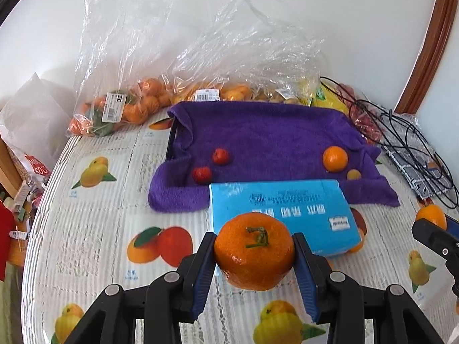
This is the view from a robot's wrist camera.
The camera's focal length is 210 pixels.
**Question:** Is the orange near <254, 246> narrow enough for a parallel gripper with a 2.8 cm stroke? Answer in JSON.
**Answer:** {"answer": false}

**Question:** hey, quick one: if someone slid the small red fruit near <220, 157> over to the orange near <254, 246>, would it be getting closer to the camera or farther from it? Answer in JSON.
**Answer:** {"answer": "closer"}

**Question:** Is the orange near <254, 246> supposed to come closer to the camera or go farther from the camera to get to the purple towel near <273, 142>? Answer in JSON.
**Answer:** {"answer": "farther"}

**Question:** To reach the orange near <254, 246>, which vertical direction in the picture must the purple towel near <273, 142> travel? Answer in JSON.
**Answer:** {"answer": "down"}

**Question:** To place the small red fruit near <220, 157> at the orange near <254, 246>, would a person move it down or up in the picture? Answer in JSON.
**Answer:** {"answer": "down"}

